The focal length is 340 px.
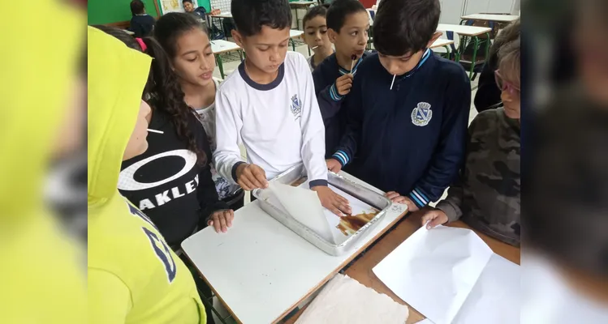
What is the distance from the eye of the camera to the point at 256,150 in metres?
1.20

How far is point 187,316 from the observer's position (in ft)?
2.22

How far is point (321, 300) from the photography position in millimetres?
752

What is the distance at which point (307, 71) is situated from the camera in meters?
1.20

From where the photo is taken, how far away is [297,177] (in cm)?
116

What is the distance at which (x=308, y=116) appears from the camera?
1.21 m

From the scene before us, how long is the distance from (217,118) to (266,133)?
168 millimetres

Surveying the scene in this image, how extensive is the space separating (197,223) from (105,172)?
829mm

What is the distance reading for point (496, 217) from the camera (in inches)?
35.9

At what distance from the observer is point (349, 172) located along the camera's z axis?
1.32 meters

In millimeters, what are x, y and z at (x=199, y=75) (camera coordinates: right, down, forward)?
(-376, -310, 1230)

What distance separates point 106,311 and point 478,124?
0.95 metres

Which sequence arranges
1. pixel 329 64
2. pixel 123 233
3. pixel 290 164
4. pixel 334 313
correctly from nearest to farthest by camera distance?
1. pixel 123 233
2. pixel 334 313
3. pixel 290 164
4. pixel 329 64

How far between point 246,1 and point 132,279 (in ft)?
2.75

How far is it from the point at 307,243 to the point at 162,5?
7353 millimetres

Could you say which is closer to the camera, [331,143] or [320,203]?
[320,203]

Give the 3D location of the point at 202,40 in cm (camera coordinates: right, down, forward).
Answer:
(-36, -44, 123)

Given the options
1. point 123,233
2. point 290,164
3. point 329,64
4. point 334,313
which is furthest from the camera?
point 329,64

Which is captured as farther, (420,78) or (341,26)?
(341,26)

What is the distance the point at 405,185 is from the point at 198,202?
69 cm

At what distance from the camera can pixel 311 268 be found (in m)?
0.78

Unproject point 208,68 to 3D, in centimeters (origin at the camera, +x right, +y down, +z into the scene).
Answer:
(-34, -34, 123)

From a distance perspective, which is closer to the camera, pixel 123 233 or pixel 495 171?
pixel 123 233
